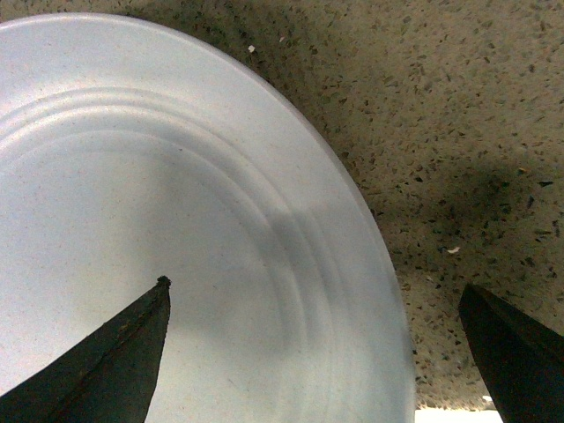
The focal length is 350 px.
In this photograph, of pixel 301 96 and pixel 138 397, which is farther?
pixel 301 96

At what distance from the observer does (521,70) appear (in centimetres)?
11.0

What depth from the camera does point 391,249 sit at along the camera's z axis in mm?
115

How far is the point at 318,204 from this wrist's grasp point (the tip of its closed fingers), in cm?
2.7

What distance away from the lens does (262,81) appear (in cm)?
10.6

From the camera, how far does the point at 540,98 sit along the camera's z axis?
0.357 ft

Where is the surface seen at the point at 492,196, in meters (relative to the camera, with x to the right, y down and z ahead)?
(0.067, -0.006, 0.111)

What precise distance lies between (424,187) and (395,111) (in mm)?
27

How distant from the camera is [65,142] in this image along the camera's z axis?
5.26 inches

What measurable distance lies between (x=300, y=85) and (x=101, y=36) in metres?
0.068

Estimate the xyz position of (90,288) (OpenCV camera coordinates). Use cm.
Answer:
(-7.2, 2.7, 13.0)

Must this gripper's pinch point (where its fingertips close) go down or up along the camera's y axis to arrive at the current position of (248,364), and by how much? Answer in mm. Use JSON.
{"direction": "down", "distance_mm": 29}

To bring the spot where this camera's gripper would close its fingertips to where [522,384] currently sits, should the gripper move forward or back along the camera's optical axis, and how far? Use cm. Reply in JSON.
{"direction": "back", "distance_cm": 2.2}

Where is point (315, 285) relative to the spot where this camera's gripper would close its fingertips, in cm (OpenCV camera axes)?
(0.3, 0.0, 1.2)

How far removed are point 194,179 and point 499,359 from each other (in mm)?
104

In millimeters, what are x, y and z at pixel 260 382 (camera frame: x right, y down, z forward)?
(-8, 58, 120)

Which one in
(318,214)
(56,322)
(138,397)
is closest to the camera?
(138,397)

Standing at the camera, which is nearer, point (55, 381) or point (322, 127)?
point (55, 381)

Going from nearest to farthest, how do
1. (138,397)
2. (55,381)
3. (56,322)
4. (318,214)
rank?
(55,381)
(138,397)
(318,214)
(56,322)

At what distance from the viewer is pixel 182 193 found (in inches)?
4.93

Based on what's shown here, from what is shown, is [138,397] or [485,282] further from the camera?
[485,282]

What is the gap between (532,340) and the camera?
0.246 ft

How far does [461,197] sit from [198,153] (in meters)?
0.089

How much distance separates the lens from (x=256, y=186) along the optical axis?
0.385ft

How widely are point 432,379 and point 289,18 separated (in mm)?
131

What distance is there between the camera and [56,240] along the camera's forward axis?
0.437 feet

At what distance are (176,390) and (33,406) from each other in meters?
0.074
